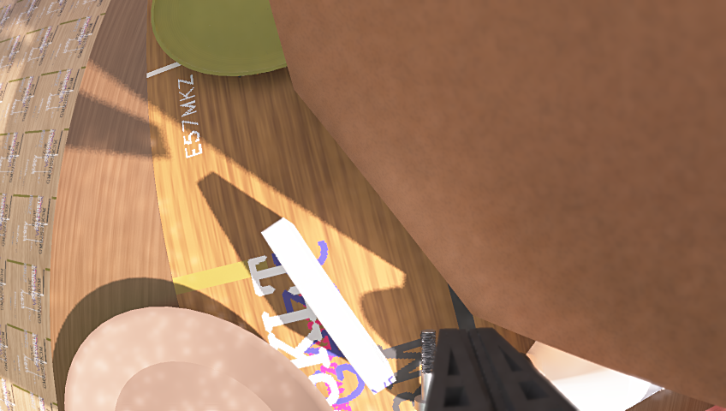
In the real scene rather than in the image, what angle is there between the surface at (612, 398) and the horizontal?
~40 deg.
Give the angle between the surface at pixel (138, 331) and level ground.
~24 deg.
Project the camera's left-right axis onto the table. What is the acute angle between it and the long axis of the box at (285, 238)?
~56 deg.
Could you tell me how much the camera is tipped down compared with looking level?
~81 deg.
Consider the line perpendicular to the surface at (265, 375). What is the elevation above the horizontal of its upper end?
~67 deg.
